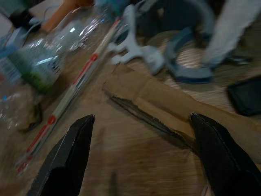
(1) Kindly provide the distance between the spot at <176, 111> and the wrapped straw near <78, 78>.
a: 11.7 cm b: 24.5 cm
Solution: a
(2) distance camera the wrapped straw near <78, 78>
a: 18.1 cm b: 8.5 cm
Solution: a
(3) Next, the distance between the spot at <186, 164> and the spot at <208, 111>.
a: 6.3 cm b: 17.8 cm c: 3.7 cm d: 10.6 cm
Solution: c
